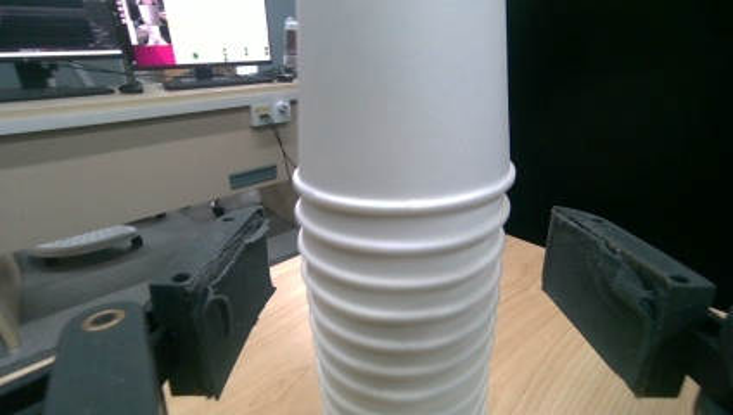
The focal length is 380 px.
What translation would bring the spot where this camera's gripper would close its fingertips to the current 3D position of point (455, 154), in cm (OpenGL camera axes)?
(1.8, 2.4, -0.2)

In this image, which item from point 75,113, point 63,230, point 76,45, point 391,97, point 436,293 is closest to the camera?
point 391,97

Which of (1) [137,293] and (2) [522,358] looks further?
(1) [137,293]

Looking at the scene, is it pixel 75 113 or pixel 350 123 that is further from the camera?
pixel 75 113

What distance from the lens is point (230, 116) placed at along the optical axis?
56.18 inches

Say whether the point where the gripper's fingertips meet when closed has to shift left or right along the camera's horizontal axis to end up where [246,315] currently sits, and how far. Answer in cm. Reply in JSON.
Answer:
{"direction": "left", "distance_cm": 3.7}

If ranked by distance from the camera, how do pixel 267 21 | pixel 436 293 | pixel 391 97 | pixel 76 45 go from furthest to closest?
1. pixel 267 21
2. pixel 76 45
3. pixel 436 293
4. pixel 391 97

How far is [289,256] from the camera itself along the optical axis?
5.527ft

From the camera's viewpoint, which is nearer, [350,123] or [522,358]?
[350,123]

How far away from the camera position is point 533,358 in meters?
0.36

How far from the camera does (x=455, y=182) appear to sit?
117mm

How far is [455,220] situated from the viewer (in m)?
0.12

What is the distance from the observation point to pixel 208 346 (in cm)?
7.1

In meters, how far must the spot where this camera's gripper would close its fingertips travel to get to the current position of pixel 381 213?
0.009

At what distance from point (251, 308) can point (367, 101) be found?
0.07 m

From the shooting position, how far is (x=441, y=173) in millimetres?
115

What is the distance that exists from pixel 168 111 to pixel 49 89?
0.51m

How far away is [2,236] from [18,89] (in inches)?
22.90

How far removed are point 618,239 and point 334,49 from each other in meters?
0.09

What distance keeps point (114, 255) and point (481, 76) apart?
2.02 m

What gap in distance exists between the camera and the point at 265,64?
5.852ft

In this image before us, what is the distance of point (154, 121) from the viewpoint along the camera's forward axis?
1.27 m

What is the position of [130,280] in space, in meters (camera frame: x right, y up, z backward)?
(-0.973, -0.301, -1.533)

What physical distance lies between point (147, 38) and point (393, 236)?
5.710 feet

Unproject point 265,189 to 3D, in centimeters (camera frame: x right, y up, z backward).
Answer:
(-57.5, 10.4, -212.3)

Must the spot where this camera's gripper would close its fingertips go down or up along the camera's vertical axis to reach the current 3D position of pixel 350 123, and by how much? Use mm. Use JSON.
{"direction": "up", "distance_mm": 33}

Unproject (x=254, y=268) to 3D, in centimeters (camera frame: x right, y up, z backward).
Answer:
(-2.6, -1.4, -8.8)
